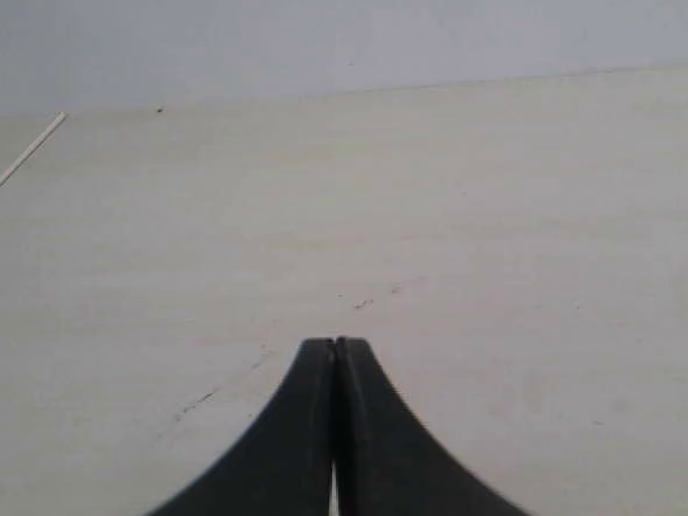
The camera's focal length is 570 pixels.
- So how much further back is the spot at (80, 433) than the spot at (352, 406), then?
(A) 23.3 cm (B) 41.9 cm
- A
- What's the distance from my viewpoint to the spot at (343, 335)?
(A) 19.3 cm (B) 36.2 cm (C) 10.3 cm
- B
- Am I right that the spot at (661, 365) is closer to the camera than the spot at (658, 489), or not?
(A) No (B) Yes
- A
- Is the spot at (648, 439) more remote from the camera than the spot at (680, 181)?
(A) Yes (B) No
- B
- Now find how far the spot at (352, 406) is from the spot at (648, 439).
(A) 49.6 cm (B) 13.3 cm (C) 25.6 cm
- C
- Compute the norm of the vector from the spot at (343, 335) to the spot at (80, 433).
(A) 72.6 cm (B) 7.3 cm (C) 15.8 cm (D) 33.8 cm
- C
